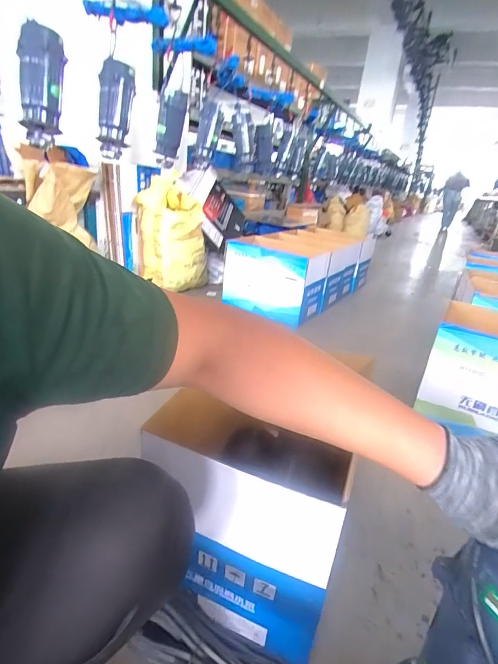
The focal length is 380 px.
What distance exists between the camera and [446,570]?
1.354 ft

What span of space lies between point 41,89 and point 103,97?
385mm

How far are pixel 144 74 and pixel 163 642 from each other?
2413 mm

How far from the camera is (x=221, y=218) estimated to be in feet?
9.235

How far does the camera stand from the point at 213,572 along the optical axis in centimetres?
58.6

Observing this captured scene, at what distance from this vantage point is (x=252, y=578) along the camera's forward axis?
55.2cm

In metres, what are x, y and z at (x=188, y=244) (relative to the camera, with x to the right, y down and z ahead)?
(-0.343, -0.497, 2.135)

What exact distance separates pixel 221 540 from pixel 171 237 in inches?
73.20

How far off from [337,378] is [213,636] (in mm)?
335

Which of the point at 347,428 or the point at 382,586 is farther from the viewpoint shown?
the point at 382,586

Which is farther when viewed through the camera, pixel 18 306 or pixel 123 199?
pixel 123 199

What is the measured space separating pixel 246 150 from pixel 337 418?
2713 millimetres

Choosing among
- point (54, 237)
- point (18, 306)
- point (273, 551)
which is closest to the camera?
point (18, 306)

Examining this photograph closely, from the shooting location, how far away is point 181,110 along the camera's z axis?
1.916m

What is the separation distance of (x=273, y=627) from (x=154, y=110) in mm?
2240

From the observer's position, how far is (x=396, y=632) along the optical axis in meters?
0.677

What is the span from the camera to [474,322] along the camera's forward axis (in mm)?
1325

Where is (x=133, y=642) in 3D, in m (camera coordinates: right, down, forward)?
(-0.130, 0.349, 0.423)

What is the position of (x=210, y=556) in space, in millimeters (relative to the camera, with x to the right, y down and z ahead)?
(-59, 342, 574)

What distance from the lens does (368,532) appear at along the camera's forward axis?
0.868 meters

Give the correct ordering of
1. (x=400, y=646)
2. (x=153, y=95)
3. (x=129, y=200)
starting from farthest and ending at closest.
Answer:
(x=129, y=200)
(x=153, y=95)
(x=400, y=646)

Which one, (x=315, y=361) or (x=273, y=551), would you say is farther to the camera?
(x=273, y=551)

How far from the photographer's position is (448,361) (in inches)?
45.45
